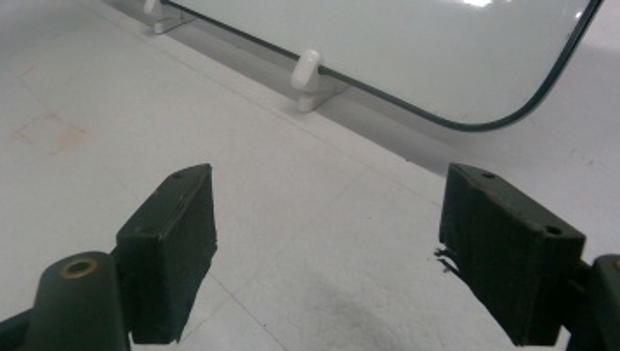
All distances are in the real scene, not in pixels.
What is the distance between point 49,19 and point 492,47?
14.84 inches

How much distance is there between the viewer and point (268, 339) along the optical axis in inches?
5.61

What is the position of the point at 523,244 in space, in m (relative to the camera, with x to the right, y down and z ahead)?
(0.040, 0.013, 0.073)

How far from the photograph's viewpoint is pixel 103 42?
1.001 ft

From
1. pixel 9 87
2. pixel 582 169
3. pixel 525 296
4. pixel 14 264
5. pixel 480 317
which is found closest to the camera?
pixel 525 296

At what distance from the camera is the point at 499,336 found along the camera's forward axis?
14.0 centimetres

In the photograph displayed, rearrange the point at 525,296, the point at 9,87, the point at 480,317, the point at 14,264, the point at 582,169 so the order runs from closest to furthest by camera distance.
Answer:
the point at 525,296 → the point at 480,317 → the point at 14,264 → the point at 582,169 → the point at 9,87

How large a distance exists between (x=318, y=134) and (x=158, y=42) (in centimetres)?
17.5

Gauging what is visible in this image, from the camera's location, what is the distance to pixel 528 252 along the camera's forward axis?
0.071 m

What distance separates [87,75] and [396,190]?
9.44 inches

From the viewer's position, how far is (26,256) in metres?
0.172

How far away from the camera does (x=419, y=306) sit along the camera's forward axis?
5.85 inches

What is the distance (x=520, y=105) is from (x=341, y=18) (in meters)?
0.100

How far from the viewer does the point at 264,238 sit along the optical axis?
0.566ft

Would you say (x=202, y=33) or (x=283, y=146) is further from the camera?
(x=202, y=33)

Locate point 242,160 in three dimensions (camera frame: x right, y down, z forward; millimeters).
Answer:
(-37, -8, 206)

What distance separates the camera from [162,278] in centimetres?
6.8

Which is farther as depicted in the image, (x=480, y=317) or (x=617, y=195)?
(x=617, y=195)

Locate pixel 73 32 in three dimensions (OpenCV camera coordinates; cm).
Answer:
(-20.8, -12.7, 32.0)

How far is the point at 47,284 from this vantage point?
0.060 metres

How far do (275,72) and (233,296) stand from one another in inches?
6.37

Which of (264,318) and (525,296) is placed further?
(264,318)
